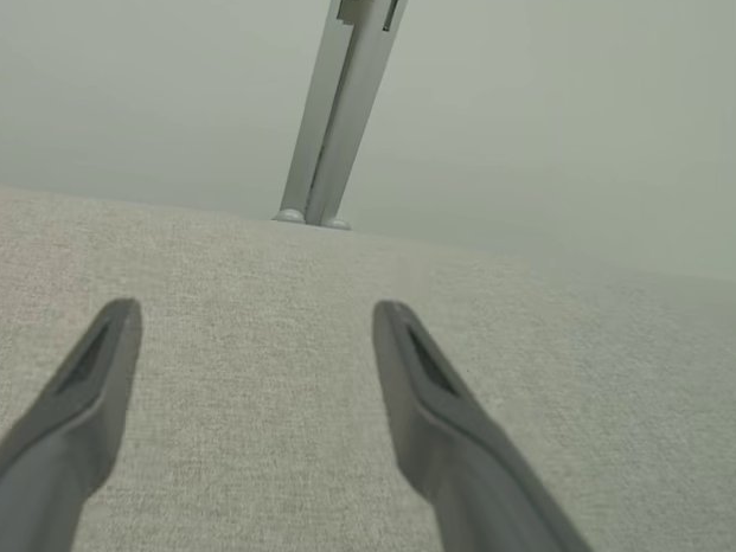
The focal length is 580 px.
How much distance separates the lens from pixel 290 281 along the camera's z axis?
0.330 metres

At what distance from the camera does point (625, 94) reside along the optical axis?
2.552 ft

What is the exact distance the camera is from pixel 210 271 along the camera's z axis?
313mm

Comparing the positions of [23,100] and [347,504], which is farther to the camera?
[23,100]

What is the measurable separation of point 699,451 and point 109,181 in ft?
1.933

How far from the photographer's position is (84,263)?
28.4cm

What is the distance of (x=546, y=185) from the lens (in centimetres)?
82.0

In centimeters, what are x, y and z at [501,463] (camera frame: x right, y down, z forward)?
(1.6, 2.3, 7.6)

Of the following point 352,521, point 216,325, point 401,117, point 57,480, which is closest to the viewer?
point 57,480

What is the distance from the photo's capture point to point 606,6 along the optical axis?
70.6 centimetres

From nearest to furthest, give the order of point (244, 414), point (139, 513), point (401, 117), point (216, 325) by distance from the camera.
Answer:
point (139, 513)
point (244, 414)
point (216, 325)
point (401, 117)

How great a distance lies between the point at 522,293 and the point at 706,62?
0.556m

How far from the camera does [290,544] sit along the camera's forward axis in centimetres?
19.0

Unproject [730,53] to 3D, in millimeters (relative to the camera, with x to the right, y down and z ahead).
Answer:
(431, -269, 791)

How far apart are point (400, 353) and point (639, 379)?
0.971 feet

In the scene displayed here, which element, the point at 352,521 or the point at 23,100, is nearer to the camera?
the point at 352,521

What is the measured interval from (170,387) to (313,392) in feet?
0.208

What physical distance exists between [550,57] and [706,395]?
48.0 cm

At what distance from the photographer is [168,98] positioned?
1.975 feet

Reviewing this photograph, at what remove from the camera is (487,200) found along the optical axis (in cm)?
80.7

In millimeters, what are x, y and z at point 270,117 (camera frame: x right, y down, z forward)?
(-109, -181, 651)

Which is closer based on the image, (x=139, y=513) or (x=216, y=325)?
(x=139, y=513)

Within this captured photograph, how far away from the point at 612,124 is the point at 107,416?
822 mm
